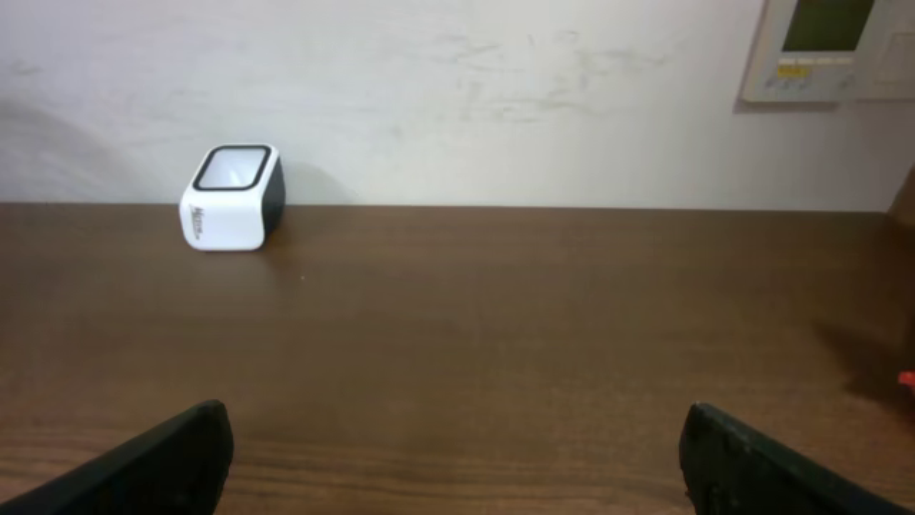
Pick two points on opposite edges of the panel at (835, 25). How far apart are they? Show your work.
Actual span: about 8.1 cm
Endpoints: (789, 25), (864, 25)
Span in the image = 864 - 789 = 75 px
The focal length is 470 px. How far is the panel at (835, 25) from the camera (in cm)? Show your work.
Depth = focal length * actual span / span in the image = 470 * 8.1 / 75 = 50.8 cm
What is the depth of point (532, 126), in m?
0.589
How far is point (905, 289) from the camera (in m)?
0.451
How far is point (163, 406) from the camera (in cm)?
32.5
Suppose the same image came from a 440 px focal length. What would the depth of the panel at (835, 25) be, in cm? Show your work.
Depth = focal length * actual span / span in the image = 440 * 8.1 / 75 = 47.5 cm
